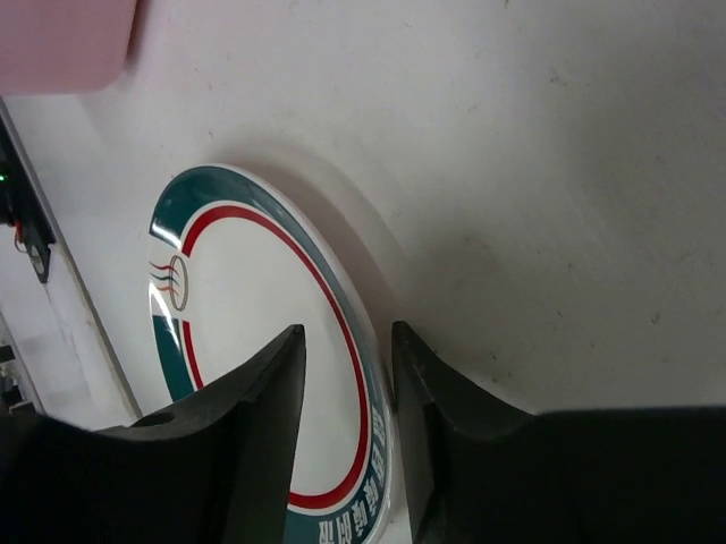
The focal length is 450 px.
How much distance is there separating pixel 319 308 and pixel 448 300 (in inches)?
2.18

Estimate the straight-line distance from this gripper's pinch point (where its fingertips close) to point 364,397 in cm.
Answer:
2.6

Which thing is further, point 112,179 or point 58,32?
point 112,179

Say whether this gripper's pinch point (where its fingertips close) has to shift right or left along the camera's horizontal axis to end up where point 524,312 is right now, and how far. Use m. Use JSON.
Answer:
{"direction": "right", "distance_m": 0.047}

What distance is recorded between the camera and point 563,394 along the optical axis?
116 mm

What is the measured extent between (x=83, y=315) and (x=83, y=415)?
0.500 feet

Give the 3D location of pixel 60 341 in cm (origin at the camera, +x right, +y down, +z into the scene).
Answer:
(-32.1, 7.0, 46.8)

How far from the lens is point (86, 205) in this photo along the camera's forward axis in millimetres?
321

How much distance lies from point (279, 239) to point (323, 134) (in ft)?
0.148

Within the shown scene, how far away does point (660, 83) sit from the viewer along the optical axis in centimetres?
8.7

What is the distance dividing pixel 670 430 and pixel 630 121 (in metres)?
0.080

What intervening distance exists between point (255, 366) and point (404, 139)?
7.5cm

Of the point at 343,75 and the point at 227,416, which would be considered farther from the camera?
the point at 343,75

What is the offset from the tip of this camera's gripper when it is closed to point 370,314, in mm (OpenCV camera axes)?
(7, -6, 6)

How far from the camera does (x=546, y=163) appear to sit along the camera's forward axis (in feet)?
0.344

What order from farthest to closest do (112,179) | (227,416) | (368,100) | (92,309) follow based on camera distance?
(92,309)
(112,179)
(368,100)
(227,416)

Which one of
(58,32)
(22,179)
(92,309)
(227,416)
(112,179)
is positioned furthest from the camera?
(22,179)

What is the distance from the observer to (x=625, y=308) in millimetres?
101

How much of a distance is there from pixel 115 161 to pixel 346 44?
197 mm

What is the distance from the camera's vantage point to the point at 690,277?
0.300ft

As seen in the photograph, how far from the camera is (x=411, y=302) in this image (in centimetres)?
14.2

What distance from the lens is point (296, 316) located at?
0.180 m

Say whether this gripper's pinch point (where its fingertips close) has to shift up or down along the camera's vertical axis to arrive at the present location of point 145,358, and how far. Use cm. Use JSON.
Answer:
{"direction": "down", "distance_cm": 4.0}

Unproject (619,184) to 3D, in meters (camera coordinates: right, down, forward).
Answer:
(0.055, -0.020, 0.096)

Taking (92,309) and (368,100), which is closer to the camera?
(368,100)

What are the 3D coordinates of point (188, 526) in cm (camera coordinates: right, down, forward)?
(-2.4, 3.4, 6.0)

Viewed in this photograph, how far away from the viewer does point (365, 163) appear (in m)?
0.141
